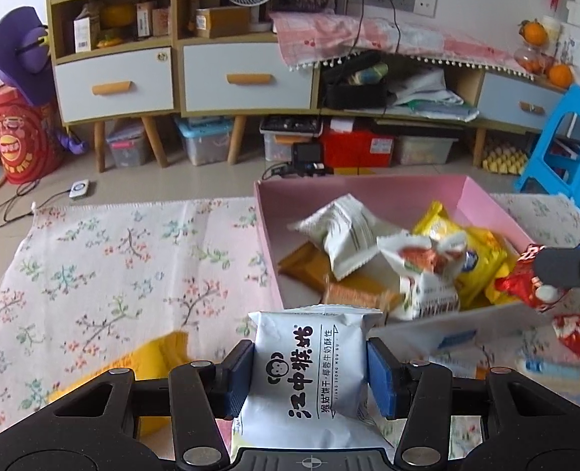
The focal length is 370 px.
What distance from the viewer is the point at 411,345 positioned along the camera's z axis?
0.241 meters

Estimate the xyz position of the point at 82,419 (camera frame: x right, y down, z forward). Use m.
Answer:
(-0.046, 0.038, 0.064)

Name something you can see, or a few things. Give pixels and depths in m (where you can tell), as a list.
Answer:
- yellow packet (162, 355): 0.214 m
- pink box (363, 192)
- red packet (520, 282)
- white biscuit packet (308, 377): 0.131 m
- floral tablecloth (112, 272): 0.325 m
- drawer cabinet (237, 77): 0.961 m

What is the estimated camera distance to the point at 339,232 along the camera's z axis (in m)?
0.312

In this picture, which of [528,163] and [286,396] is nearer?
[286,396]

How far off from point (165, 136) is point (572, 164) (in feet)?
4.944

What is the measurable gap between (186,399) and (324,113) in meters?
1.066

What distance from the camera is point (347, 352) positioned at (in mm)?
136

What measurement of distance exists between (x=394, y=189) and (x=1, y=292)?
431 mm

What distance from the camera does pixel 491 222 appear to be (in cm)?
36.8

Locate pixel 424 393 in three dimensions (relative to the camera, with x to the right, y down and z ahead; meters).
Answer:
(0.032, 0.038, 0.081)

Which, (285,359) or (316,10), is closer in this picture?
(285,359)

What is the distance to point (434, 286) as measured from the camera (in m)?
0.251

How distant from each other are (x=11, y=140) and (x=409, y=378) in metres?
1.377

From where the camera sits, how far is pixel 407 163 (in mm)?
1226

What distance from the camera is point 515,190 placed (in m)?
1.162

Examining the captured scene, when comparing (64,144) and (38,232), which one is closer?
(38,232)

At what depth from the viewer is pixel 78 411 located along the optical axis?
74 mm
